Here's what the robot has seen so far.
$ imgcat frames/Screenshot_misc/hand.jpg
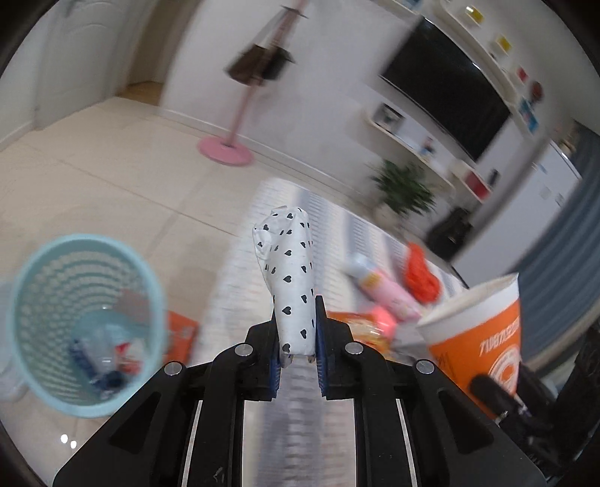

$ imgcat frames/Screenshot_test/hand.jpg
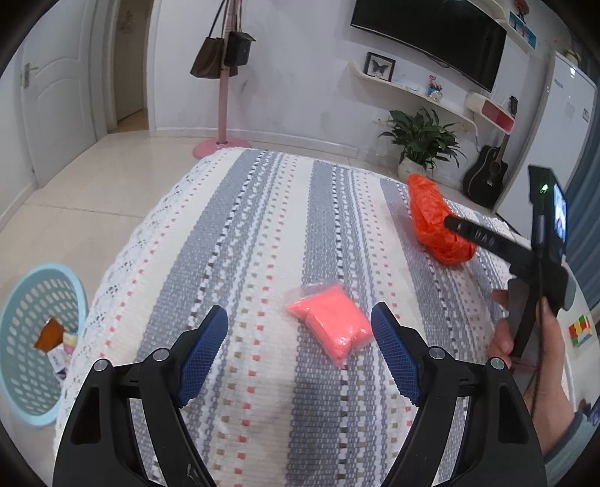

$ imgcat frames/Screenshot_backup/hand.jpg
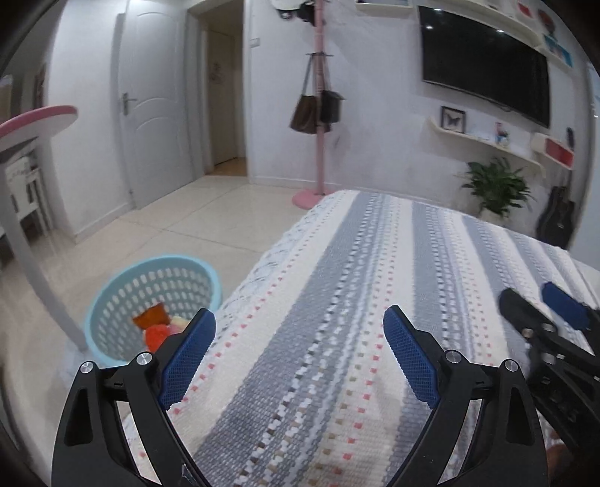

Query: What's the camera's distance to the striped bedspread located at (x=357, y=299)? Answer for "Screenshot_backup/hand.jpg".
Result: 23.6 cm
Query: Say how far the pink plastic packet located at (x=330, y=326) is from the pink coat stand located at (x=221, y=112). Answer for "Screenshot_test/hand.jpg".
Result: 133.0 cm
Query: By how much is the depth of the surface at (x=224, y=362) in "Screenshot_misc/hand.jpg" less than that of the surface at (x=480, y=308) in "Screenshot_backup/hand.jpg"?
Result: 14.1 cm
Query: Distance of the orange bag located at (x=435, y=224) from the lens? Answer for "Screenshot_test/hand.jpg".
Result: 24.9 cm
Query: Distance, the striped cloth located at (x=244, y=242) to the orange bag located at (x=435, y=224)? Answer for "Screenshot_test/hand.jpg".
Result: 22.5 cm
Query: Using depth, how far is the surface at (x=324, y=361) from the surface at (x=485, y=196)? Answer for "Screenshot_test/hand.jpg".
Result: 203.5 cm
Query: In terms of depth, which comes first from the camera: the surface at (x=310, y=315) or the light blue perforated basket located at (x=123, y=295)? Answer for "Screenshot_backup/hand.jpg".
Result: The surface at (x=310, y=315)
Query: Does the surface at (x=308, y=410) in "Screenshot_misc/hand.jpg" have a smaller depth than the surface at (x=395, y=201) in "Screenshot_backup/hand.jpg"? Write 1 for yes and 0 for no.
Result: 1
